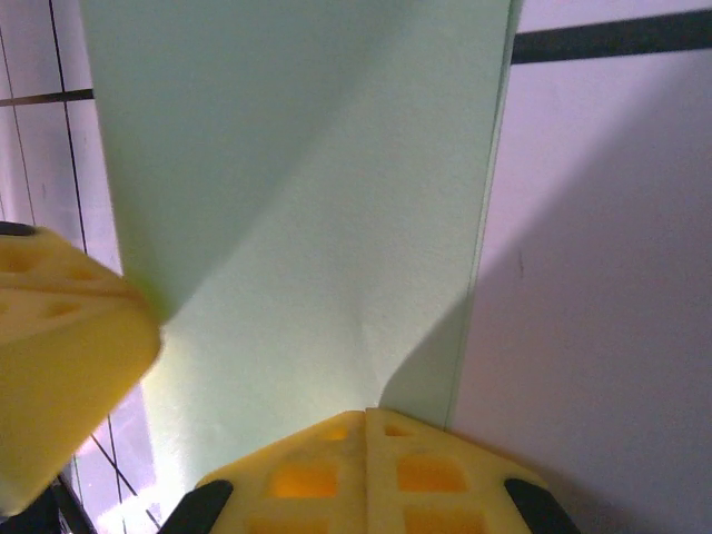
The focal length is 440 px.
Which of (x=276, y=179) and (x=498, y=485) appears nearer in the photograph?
(x=498, y=485)

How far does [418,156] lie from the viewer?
7.4 cm

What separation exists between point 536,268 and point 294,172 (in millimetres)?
55

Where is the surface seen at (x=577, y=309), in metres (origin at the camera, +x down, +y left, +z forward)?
(0.005, -0.031, 0.061)

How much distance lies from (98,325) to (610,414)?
8.6cm

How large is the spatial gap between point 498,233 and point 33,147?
279mm

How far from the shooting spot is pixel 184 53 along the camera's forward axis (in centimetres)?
11.8

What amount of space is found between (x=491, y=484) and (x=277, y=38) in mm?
92

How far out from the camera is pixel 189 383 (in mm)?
157

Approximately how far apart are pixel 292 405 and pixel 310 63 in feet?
0.27

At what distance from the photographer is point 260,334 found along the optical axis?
117 mm

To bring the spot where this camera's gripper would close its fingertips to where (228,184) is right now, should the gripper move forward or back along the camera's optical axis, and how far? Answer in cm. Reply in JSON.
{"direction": "forward", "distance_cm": 2.2}

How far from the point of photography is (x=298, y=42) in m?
0.09

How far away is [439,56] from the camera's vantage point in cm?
6.8

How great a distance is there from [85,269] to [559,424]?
96 mm

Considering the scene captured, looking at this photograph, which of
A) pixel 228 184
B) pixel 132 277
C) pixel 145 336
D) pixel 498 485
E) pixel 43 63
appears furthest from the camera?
pixel 43 63

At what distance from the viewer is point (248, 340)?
12.2 centimetres

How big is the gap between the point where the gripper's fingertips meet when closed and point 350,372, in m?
0.01

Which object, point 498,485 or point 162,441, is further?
point 162,441

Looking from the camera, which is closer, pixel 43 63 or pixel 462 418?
pixel 462 418

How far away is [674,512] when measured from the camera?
0.06 metres

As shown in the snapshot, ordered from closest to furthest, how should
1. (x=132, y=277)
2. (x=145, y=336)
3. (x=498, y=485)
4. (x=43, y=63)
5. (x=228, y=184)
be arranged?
(x=498, y=485) → (x=145, y=336) → (x=228, y=184) → (x=132, y=277) → (x=43, y=63)

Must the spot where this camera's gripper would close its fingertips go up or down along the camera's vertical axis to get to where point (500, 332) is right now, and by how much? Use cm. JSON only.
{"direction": "up", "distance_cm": 2.5}

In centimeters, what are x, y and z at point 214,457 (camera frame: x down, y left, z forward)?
(6.6, 5.0, 15.5)

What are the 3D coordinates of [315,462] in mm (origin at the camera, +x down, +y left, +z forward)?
(31, 6, 71)

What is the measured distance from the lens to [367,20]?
0.08 m

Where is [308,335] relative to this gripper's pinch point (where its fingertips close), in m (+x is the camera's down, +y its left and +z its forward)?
(-0.019, 0.013, 0.010)
